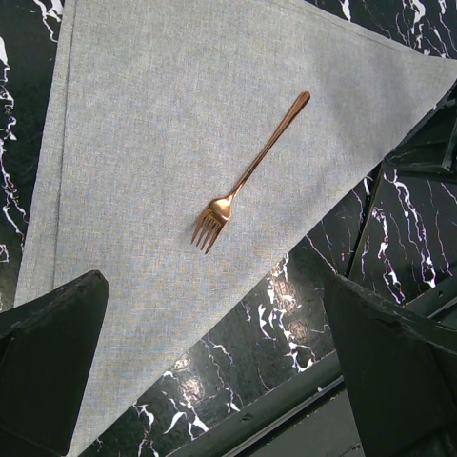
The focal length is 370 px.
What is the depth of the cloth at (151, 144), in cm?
32.2
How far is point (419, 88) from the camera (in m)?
0.47
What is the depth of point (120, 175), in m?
0.31
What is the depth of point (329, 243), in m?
0.40
